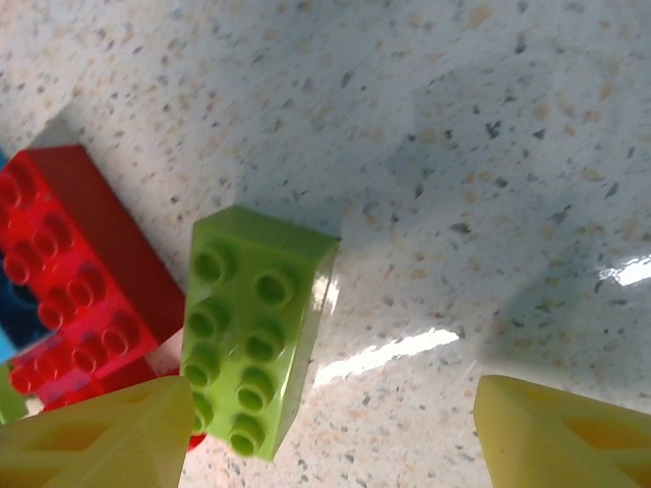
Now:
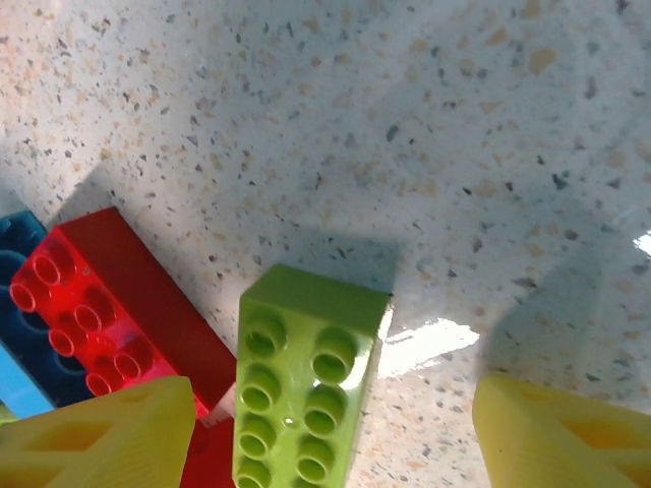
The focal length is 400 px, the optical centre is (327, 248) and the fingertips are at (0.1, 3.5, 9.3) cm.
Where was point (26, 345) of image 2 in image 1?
out of view
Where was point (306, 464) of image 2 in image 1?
[245, 393]
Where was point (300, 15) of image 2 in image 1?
out of view
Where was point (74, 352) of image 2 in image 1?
[28, 280]
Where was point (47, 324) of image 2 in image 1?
[3, 251]
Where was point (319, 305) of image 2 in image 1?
[268, 238]
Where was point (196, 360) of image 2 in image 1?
[150, 297]
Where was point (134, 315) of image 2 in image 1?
[92, 244]
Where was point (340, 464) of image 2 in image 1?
[278, 397]
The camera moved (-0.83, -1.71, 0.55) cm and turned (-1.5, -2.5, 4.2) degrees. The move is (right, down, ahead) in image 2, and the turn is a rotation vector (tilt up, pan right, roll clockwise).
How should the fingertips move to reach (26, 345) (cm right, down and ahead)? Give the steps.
In image 1: out of view, so can't triangulate
Depth ≈ 11.1 cm
Right of the camera = (x − centre x) × depth / focal length = (26 − 327) × 11.1 / 400 = -8.4 cm
Down from the camera = (y − centre y) × depth / focal length = (345 − 248) × 11.1 / 400 = 2.7 cm
Offset = (right, down, depth) − fingertips = (-8.4, 2.7, 11.1) − (0.1, 3.5, 9.3) = (-8.5, -0.8, 1.8) cm
Would the fingertips close on that exact spot? no
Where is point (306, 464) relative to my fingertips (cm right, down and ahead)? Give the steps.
In image 1: (245, 393)
Lens distortion: small
Without the rotation = (245, 393) rotated by (1.5, 2.5, -4.2) degrees = (274, 385)
Parallax in y = 385 − 464 = -79 px
Pixels from centre = 385 − 248 = 137 px
Depth = (focal length × move down − pixels from centre × move ahead) / parallax = (400 × (-1.71) − 137 × 0.55) / (-79) = (-684 − 75.35) / (-79) = -759.35 / (-79) = 9.6 cm
Right of the camera = (x − centre x) × depth / focal length = (306 − 327) × 9.6 / 400 = -0.5 cm
Down from the camera = (y − centre y) × depth / focal length = (464 − 248) × 9.6 / 400 = 5.2 cm
Offset = (right, down, depth) − fingertips = (-0.5, 5.2, 9.6) − (0.1, 3.5, 9.3) = (-0.6, 1.7, 0.3) cm
Would the fingertips close on that exact spot? maybe
